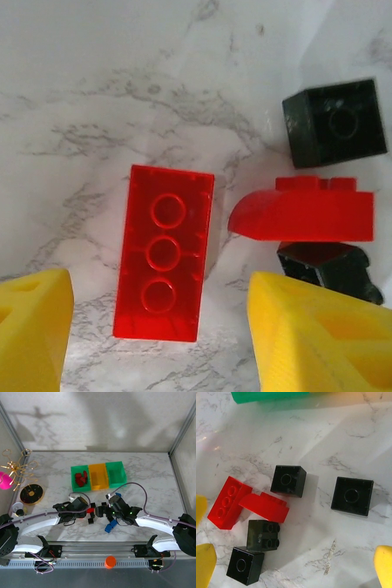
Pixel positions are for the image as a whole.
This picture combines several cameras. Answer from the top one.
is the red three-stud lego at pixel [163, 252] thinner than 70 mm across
Yes.
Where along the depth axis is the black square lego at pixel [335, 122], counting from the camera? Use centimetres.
13.6
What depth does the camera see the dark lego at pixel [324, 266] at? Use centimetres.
12.4
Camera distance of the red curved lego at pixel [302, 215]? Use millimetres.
123
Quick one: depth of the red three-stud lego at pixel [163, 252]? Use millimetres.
128
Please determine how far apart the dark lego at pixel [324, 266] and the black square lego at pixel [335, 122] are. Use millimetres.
57
